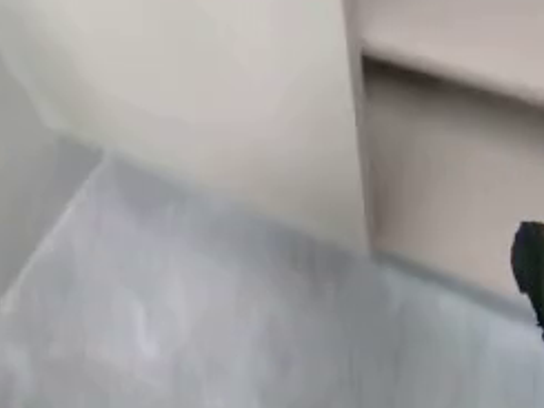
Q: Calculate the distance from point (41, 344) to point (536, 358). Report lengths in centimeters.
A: About 56.9 centimeters
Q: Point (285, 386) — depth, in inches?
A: About 31.8 inches
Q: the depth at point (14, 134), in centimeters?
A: About 79.9 centimeters
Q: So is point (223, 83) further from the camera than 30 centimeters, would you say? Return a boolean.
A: True
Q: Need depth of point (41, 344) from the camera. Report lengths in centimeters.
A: About 87.0 centimeters
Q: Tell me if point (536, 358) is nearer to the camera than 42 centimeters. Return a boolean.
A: False
